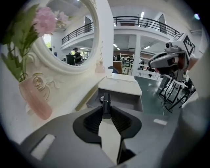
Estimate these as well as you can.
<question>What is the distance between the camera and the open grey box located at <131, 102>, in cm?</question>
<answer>About 25.3cm</answer>
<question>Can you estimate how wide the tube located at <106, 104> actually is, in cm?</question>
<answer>About 1.9cm</answer>
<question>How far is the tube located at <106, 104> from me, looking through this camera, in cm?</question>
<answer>About 10.4cm</answer>
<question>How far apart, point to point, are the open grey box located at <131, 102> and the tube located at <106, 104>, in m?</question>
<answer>About 0.217m</answer>
